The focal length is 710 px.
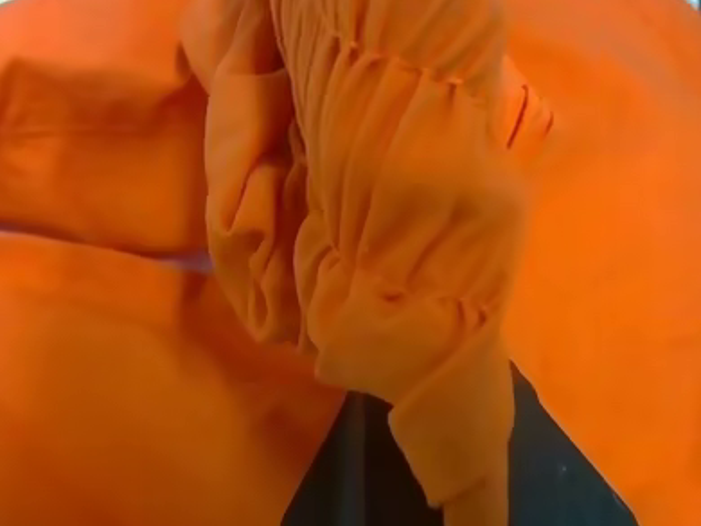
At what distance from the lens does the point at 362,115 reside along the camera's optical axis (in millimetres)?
66

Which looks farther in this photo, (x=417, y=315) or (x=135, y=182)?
(x=135, y=182)

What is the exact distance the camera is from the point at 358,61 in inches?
2.66

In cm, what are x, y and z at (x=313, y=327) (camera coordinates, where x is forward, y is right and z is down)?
(6.8, -0.3, 0.6)

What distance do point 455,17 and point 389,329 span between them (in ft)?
0.097

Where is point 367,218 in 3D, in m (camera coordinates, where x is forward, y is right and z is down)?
(0.064, 0.002, -0.004)

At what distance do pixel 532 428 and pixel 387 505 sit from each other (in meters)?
0.016

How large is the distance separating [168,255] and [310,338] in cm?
6.0

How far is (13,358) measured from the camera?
0.107 meters

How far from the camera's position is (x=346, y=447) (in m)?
0.064

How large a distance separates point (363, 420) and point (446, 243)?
0.059 feet

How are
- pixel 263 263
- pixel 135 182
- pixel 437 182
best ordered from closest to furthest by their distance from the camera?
pixel 437 182, pixel 263 263, pixel 135 182

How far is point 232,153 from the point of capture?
98 millimetres

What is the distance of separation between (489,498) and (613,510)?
0.040 feet

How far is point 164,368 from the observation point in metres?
0.106

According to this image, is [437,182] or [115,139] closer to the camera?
[437,182]

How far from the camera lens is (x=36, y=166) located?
0.126 m

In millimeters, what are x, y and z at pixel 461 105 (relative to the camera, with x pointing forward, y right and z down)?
(66, 10, -14)

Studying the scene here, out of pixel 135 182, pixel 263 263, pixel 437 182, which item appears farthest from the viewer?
pixel 135 182

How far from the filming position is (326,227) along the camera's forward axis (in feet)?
0.222

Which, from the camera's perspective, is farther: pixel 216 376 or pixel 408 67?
pixel 216 376

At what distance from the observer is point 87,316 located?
0.110 meters
